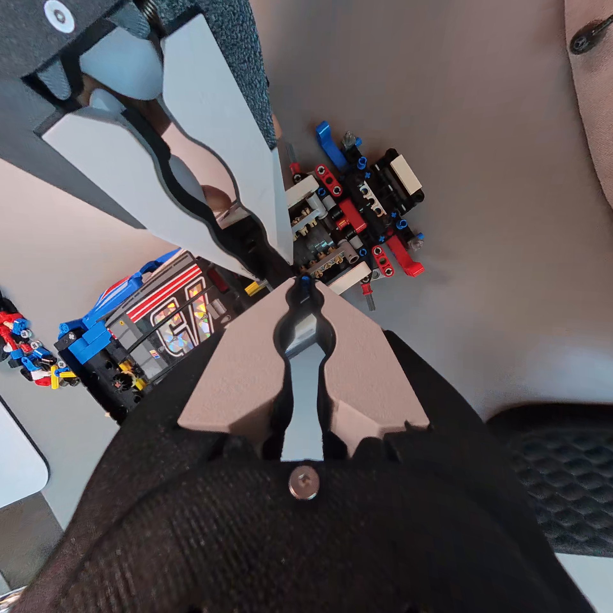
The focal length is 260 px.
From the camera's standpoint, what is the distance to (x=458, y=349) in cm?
20.8

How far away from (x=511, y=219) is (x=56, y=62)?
0.814 feet

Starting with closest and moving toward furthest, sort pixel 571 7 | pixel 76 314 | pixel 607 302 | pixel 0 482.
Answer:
1. pixel 571 7
2. pixel 607 302
3. pixel 76 314
4. pixel 0 482

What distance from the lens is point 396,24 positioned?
0.170 m

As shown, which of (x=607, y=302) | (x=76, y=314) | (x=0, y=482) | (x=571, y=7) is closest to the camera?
(x=571, y=7)

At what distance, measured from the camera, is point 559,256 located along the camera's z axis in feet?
0.617

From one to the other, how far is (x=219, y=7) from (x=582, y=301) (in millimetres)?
273

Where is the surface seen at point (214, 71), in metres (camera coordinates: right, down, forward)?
(-0.030, -0.077, 0.084)

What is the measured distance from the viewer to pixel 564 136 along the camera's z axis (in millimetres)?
173

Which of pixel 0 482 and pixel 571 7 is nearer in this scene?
pixel 571 7

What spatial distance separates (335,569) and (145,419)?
0.053 metres

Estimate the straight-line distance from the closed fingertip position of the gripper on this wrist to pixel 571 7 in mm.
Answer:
227

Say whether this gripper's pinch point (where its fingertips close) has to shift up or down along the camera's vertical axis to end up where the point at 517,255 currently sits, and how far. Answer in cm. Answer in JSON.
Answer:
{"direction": "up", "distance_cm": 2.3}

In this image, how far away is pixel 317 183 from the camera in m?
0.161

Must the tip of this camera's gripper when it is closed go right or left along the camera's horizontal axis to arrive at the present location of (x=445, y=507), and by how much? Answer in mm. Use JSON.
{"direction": "right", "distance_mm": 25}

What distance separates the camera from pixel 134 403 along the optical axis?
0.622 ft

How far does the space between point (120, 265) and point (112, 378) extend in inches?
3.82

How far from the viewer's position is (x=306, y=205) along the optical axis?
0.172 m

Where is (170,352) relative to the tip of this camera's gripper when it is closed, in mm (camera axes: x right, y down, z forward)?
(-83, 43, 4)

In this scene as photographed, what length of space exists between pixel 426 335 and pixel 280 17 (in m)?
0.251

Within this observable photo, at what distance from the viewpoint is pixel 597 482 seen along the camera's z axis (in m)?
0.196

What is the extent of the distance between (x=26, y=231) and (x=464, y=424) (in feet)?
1.108

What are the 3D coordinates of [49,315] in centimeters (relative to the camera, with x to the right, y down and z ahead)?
(-23.7, 0.8, 23.7)

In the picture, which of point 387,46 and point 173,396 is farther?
point 387,46

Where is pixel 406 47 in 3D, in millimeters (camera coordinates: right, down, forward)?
(67, -174, 172)

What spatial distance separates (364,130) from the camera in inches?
7.27
